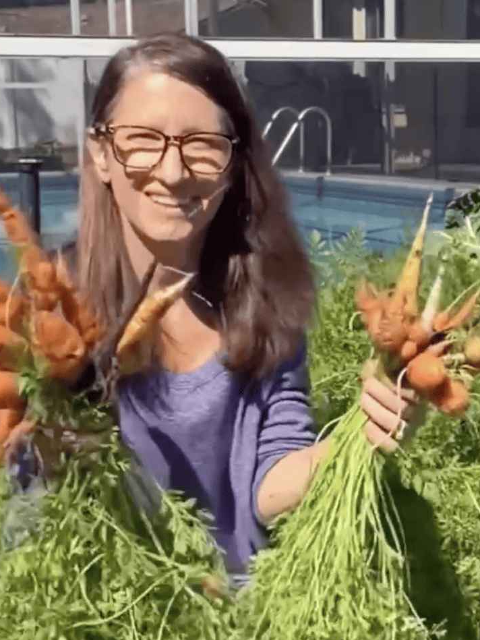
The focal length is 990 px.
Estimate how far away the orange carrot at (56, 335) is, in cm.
55.8
